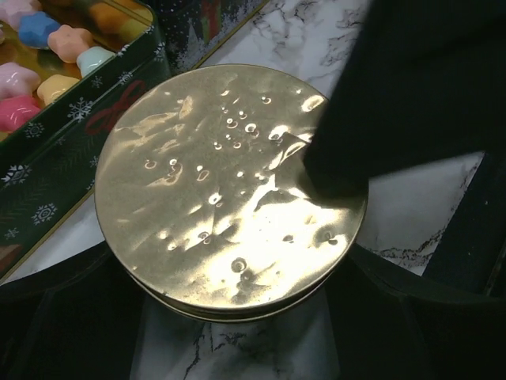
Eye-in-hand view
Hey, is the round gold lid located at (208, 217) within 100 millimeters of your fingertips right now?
yes

